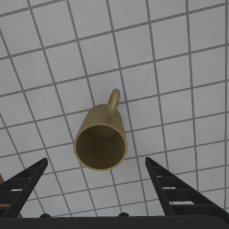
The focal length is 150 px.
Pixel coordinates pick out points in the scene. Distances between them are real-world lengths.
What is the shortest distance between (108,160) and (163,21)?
22.1 centimetres

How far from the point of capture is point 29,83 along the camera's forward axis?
25.0cm

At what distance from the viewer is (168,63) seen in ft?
0.81

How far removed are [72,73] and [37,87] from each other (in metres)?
0.07

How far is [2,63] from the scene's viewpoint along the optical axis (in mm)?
239

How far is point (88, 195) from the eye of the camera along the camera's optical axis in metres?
0.32

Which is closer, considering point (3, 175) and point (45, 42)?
point (45, 42)

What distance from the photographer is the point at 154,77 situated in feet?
0.83

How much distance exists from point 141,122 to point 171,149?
0.08 meters

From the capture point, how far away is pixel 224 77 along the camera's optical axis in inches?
10.10

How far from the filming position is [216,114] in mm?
275

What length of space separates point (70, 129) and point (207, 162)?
0.28 metres

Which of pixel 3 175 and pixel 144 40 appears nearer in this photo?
pixel 144 40

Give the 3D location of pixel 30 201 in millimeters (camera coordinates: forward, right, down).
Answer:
(323, -183, 189)

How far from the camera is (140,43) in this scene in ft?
0.78

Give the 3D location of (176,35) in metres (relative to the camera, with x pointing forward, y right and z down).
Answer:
(0.236, 0.096, -0.121)

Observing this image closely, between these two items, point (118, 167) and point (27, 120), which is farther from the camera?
point (118, 167)
